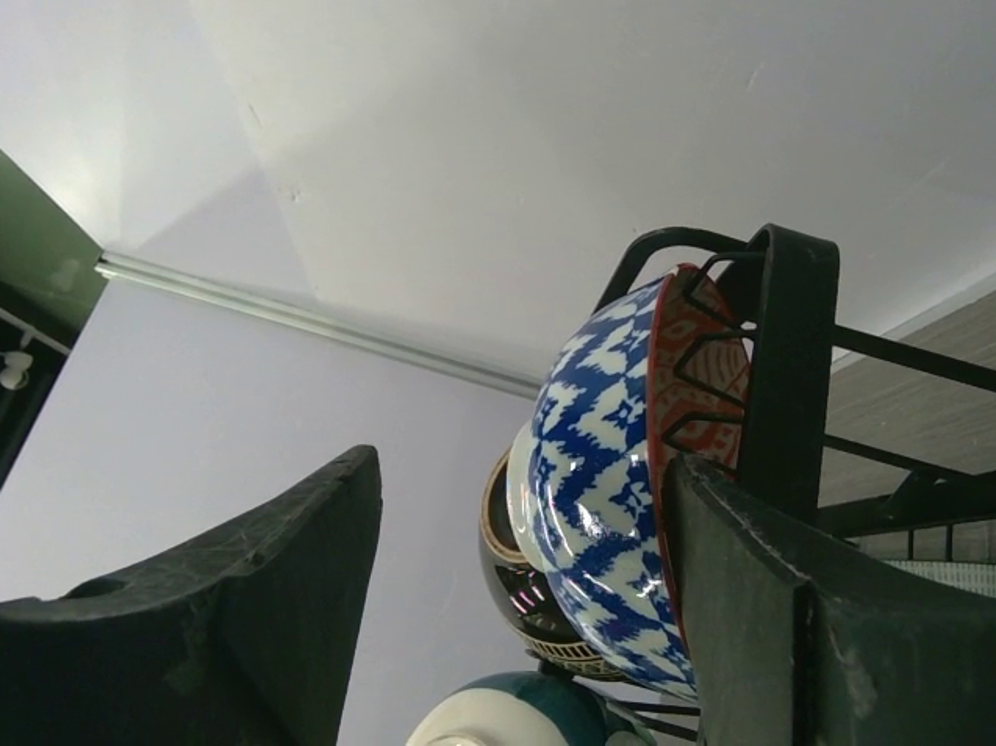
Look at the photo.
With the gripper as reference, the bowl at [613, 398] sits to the right.
